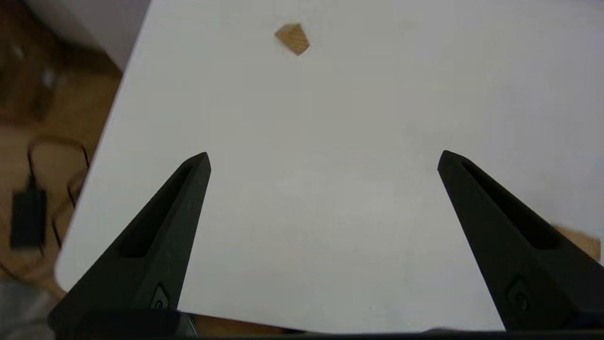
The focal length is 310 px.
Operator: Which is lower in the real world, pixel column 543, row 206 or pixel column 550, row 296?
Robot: Pixel column 543, row 206
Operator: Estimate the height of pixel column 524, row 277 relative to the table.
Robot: 30.3 cm
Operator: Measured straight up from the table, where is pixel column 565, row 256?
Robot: 30.8 cm
